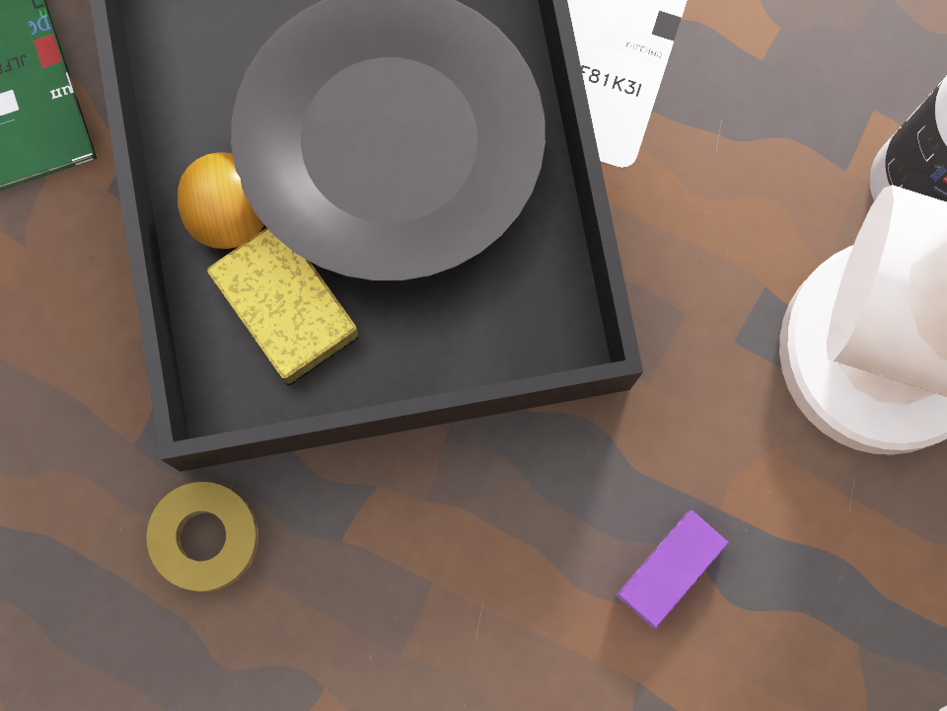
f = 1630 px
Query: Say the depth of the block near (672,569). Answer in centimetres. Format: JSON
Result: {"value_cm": 104.0}
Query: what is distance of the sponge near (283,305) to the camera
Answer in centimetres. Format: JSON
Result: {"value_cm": 104.9}
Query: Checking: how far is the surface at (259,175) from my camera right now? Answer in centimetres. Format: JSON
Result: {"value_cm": 104.0}
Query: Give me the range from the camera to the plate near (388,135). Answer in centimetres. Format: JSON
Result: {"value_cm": 106.0}
